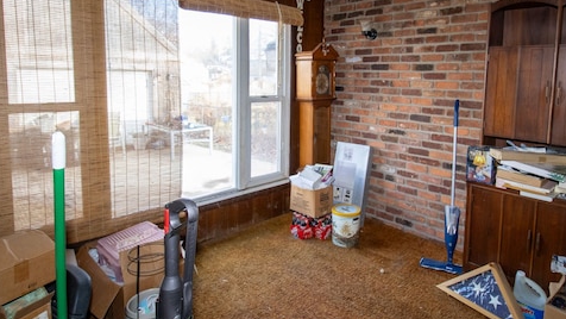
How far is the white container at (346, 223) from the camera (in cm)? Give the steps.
Edge pixels: (346, 203), (346, 248)
Actual span ~ 36.5 cm
Span in pixels = 248 - 203 = 45 px
Focal length ~ 360 px
Distance = focal length * actual span / span in pixels = 360 * 36.5 / 45 = 292.0 cm
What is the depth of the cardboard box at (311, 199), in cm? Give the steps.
Edge pixels: (289, 201), (332, 201)
Actual span ~ 37.9 cm
Span in pixels = 332 - 289 = 43 px
Distance = focal length * actual span / span in pixels = 360 * 37.9 / 43 = 317.3 cm
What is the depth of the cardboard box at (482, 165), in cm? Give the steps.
Edge pixels: (480, 146), (480, 183)
Actual span ~ 25.5 cm
Span in pixels = 183 - 146 = 37 px
Distance = focal length * actual span / span in pixels = 360 * 25.5 / 37 = 248.1 cm
